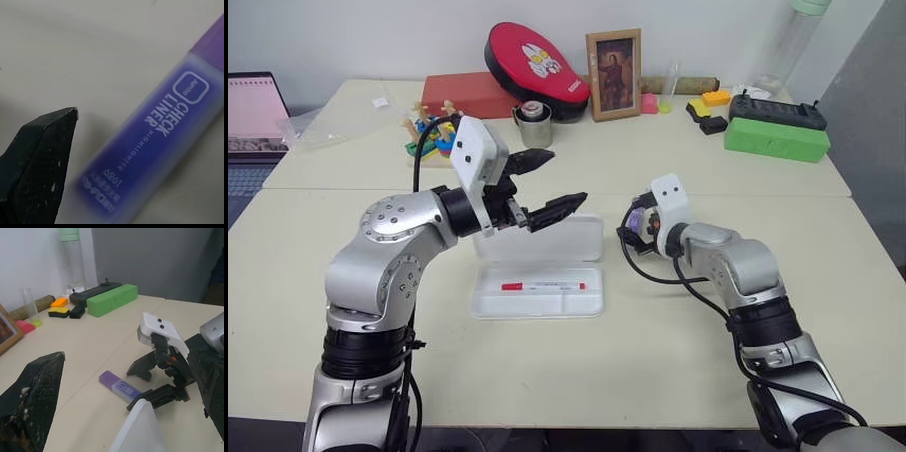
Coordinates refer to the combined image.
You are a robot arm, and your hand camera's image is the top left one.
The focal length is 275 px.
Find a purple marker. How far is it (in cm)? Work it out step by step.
Pixel: (166, 138)
Endpoints: (142, 103), (192, 145)
Size in the image = √((192 - 142)² + (145 - 103)²) = 65 px
Real size ≈ 2.5 cm
Depth = focal length × real size / size in the image = 275 × 2.5 / 65 = 10.6 cm
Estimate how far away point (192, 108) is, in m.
0.103
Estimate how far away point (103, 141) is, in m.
0.113
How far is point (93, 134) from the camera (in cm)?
11.5
